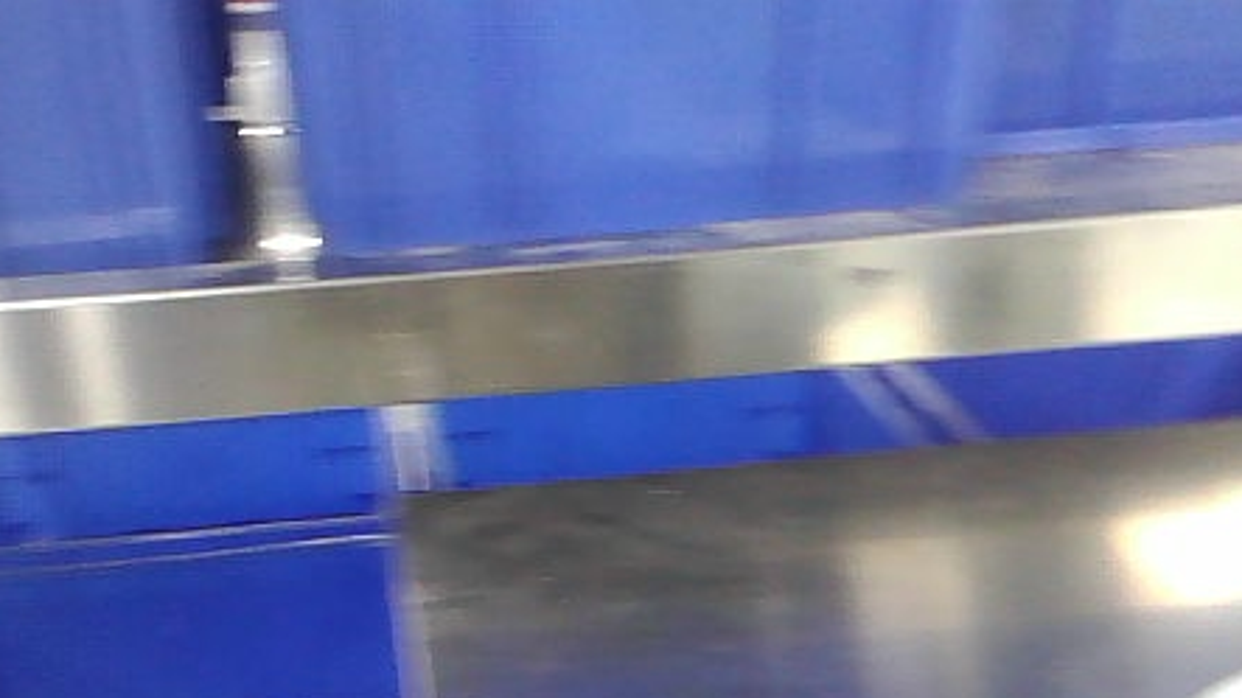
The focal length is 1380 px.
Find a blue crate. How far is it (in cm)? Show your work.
Position in the image: (539, 74)
Edge pixels: (295, 79), (982, 79)
Apparent size = 982 − 295 = 687 px
True size ≈ 31.3 cm
Distance from the camera = focal length × true size / apparent size = 1380 × 31.3 / 687 = 62.9 cm
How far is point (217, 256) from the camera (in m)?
0.64
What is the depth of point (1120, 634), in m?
0.51
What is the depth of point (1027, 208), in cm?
63.2
